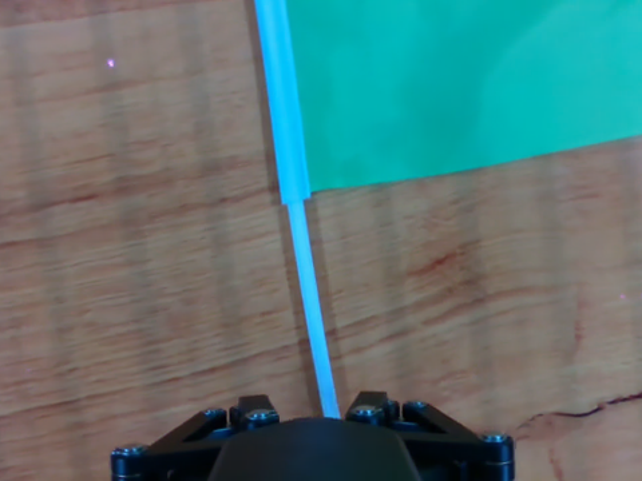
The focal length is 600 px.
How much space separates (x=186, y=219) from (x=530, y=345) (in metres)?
0.18

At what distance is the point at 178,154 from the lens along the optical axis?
0.936ft

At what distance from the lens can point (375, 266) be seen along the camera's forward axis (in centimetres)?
29.2

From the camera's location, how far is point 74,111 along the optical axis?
0.28 metres

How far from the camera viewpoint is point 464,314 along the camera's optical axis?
0.969ft

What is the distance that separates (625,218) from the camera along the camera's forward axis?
0.30m

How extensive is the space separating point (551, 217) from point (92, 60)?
0.23 meters

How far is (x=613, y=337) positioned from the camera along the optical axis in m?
0.30

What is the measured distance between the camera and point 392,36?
287mm

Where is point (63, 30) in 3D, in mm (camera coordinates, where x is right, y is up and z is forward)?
(-119, 97, 280)

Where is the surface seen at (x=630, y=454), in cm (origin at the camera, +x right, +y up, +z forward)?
(15.5, -10.7, 30.2)

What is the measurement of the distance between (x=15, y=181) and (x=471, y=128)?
21.6cm

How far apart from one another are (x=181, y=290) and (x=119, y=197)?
0.05m

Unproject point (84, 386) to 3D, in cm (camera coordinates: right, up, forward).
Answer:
(-11.3, -7.0, 28.8)

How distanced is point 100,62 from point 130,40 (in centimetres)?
1.7

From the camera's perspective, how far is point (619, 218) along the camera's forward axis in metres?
0.30

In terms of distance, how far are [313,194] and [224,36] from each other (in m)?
0.08

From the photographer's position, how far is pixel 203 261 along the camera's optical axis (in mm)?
288
